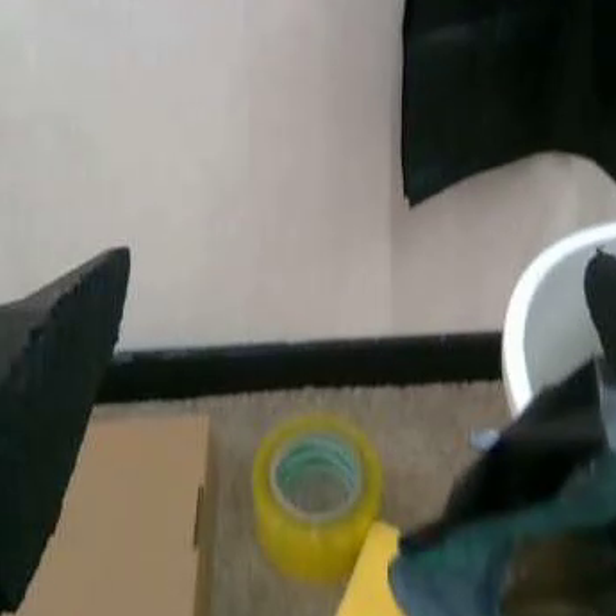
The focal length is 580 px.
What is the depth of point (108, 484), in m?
0.511
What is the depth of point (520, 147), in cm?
55.1
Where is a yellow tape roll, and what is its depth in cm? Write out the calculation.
Position in the image: (308, 534)
Opposite edges: (255, 492), (381, 502)
Apparent size = sqrt((381 - 255)**2 + (502 - 492)**2) = 126 px
Actual size ~ 11.6 cm
Depth = focal length * actual size / apparent size = 580 * 11.6 / 126 = 53.4 cm
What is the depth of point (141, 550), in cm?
46.9
